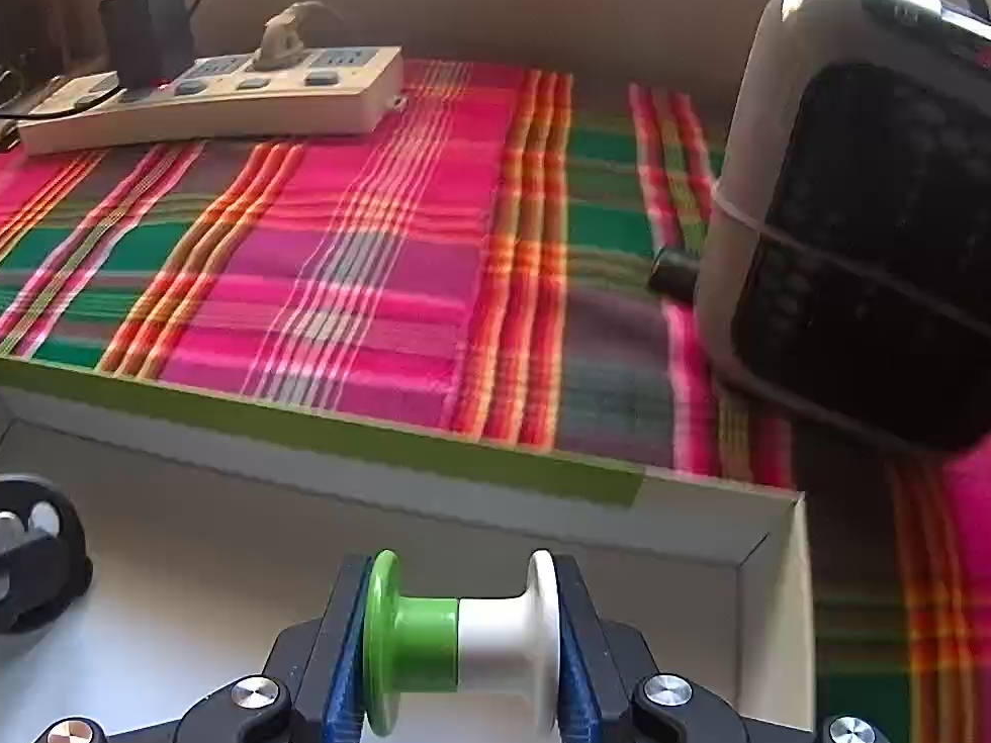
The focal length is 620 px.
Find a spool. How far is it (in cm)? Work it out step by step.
Location: (420, 645)
Edges: (363, 643), (559, 643)
Size in pixels = 559 - 363 = 196 px
Actual size ≈ 3.0 cm
Distance from the camera = focal length × actual size / size in pixels = 620 × 3.0 / 196 = 9.5 cm
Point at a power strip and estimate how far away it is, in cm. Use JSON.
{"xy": [336, 92], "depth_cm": 27.9}
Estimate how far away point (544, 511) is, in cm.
14.3
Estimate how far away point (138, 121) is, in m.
0.300
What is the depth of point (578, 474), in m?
0.130
